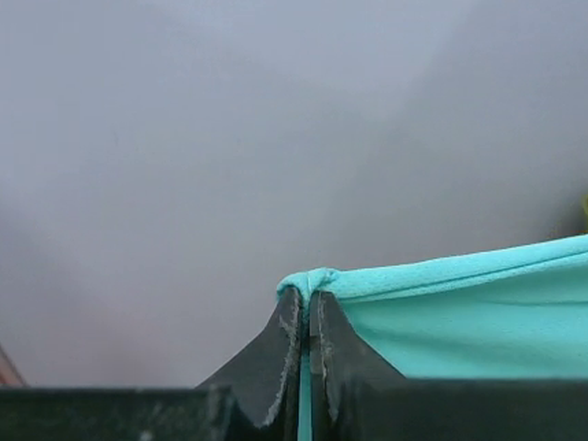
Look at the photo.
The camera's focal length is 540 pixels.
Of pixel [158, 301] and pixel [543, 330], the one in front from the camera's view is pixel [543, 330].
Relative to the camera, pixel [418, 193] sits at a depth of 868 millimeters.
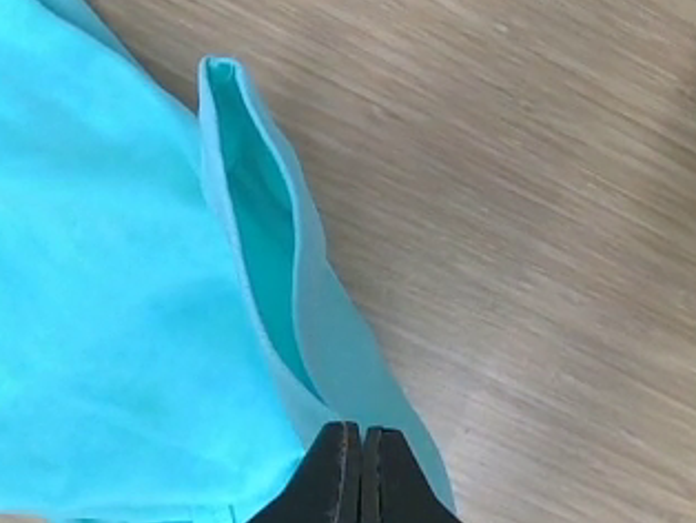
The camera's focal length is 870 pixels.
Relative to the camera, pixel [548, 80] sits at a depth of 343 millimeters.
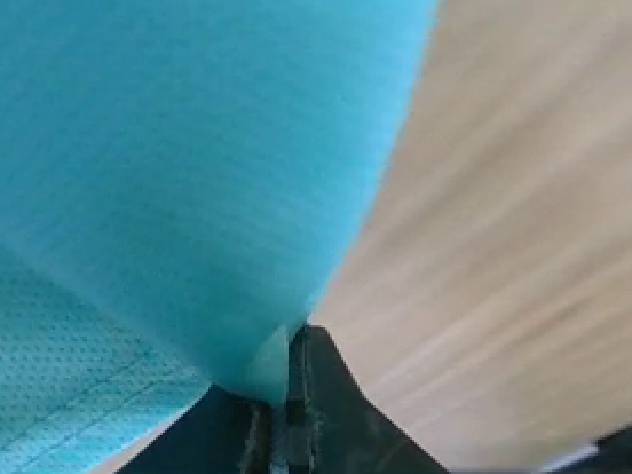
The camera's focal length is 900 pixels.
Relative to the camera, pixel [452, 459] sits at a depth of 305 millimeters.
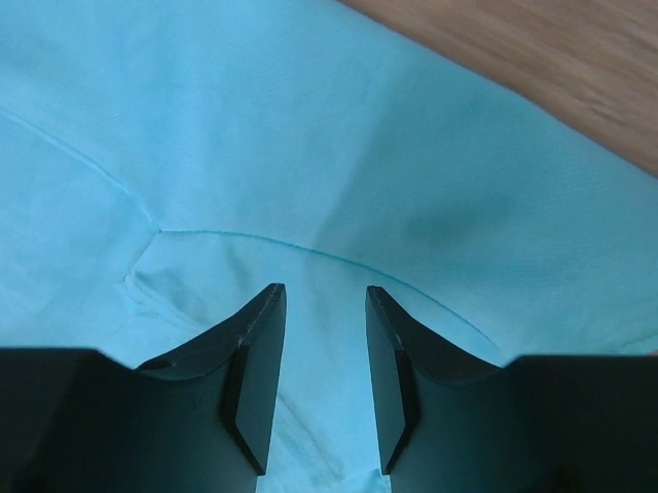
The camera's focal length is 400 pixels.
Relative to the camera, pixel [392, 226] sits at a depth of 174 millimeters.
